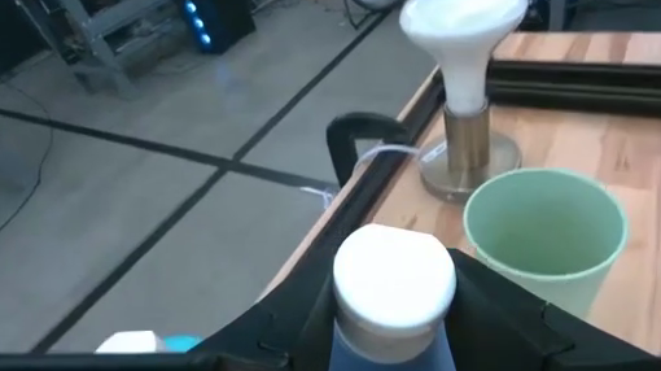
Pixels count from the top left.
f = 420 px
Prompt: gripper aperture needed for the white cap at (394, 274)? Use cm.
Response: 2.4cm

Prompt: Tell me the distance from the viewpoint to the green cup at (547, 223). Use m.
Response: 0.262m

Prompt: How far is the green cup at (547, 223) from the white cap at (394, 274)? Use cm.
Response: 20.6cm

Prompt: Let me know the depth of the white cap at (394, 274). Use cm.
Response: 8.9cm

